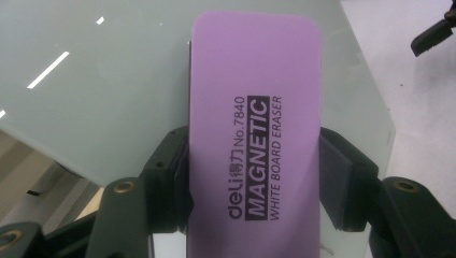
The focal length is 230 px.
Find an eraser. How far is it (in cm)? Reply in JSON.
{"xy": [255, 81], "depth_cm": 8.4}
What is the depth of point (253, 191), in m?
0.083
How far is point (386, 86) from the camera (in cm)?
32.4
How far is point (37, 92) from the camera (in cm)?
8.4
